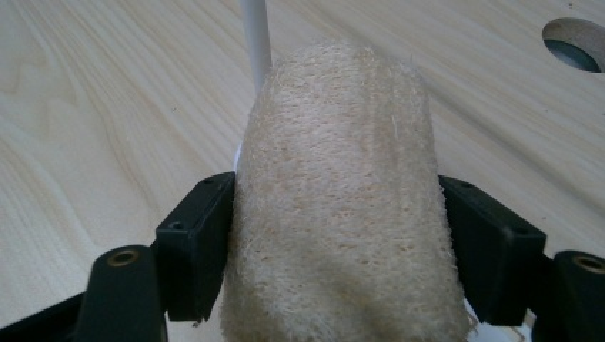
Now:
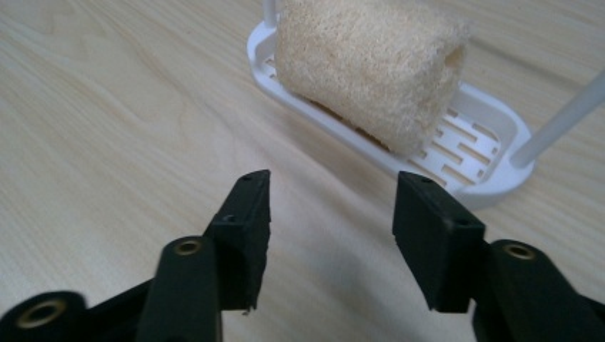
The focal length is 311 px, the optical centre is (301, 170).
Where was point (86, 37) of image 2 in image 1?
[52, 103]
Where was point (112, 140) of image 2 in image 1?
[52, 269]
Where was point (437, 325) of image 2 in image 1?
out of view
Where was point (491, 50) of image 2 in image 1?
[559, 179]
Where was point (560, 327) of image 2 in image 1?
on the gripper
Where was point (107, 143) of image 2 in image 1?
[46, 273]
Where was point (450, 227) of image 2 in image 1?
on the gripper
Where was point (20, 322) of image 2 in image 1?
on the gripper
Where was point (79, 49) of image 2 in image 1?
[41, 119]
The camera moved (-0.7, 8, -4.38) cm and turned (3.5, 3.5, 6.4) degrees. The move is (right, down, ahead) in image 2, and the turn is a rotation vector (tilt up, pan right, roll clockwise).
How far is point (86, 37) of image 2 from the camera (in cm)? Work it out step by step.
In image 1: (52, 103)
Lens distortion: small
Without the rotation = (52, 103) rotated by (-3.5, -3.5, -6.4) degrees = (16, 150)
Disparity in y = 150 - 37 = 113 px
Pixels from centre = 150 - 170 = -20 px
Depth = (focal length * move down - pixels from centre * move ahead) / disparity = (311 * 8 - (-20) * (-4.38)) / 113 = (2488 - 87.6) / 113 = 2400.4 / 113 = 21.2 cm
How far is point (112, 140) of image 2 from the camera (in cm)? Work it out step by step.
In image 1: (52, 269)
Lens distortion: small
Without the rotation = (52, 269) rotated by (-3.5, -3.5, -6.4) degrees = (27, 327)
Disparity in y = 327 - 140 = 187 px
Pixels from centre = 327 - 170 = 157 px
Depth = (focal length * move down - pixels from centre * move ahead) / disparity = (311 * 8 - 157 * (-4.38)) / 187 = (2488 - (-687.66)) / 187 = 3175.66 / 187 = 17.0 cm
